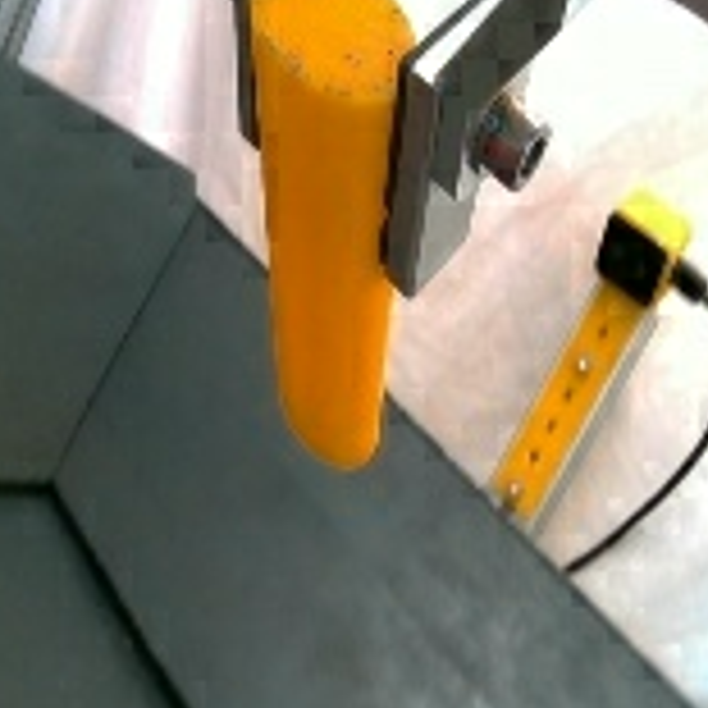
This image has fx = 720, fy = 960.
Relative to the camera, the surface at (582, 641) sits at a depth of 0.412 m.
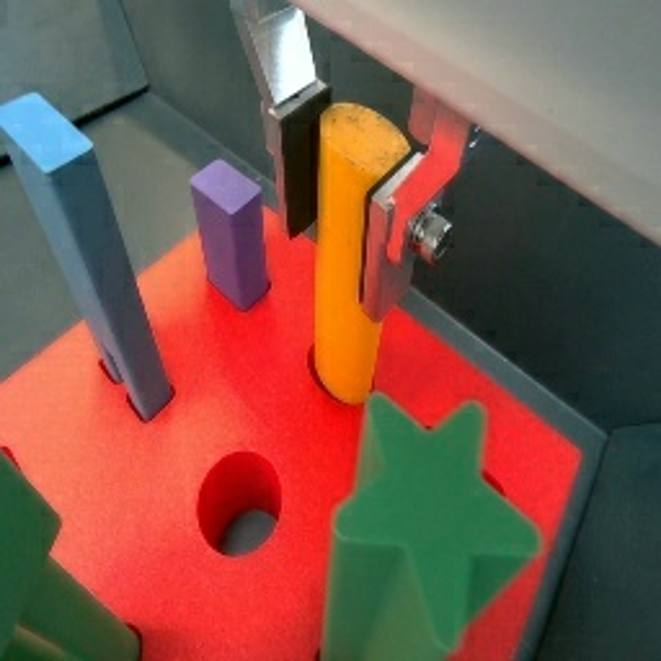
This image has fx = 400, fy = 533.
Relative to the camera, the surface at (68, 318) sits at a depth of 0.283 m.
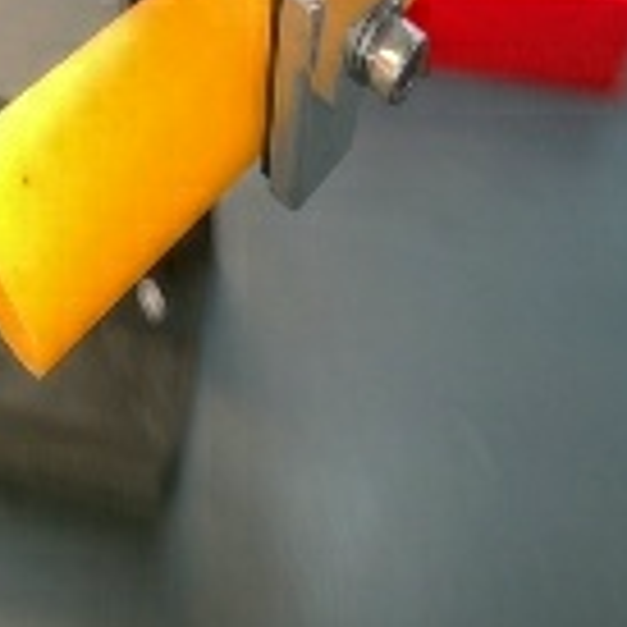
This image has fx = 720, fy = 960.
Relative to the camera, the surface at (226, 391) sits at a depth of 0.296 m.
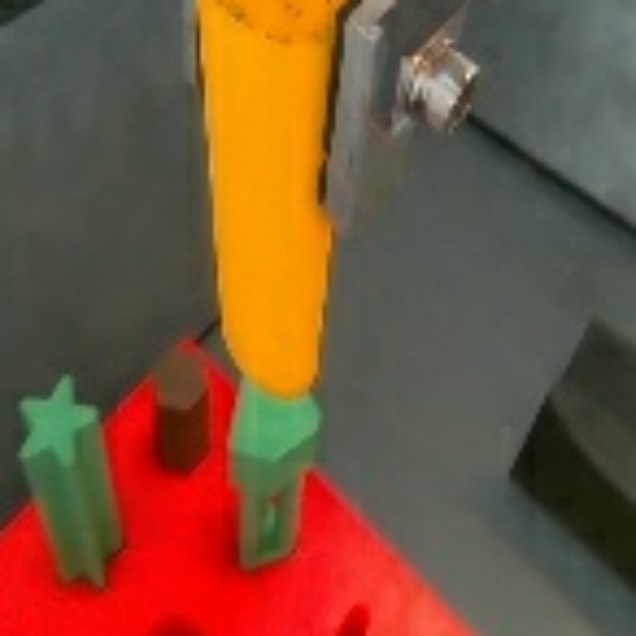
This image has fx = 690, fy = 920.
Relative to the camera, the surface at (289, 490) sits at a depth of 0.336 m.
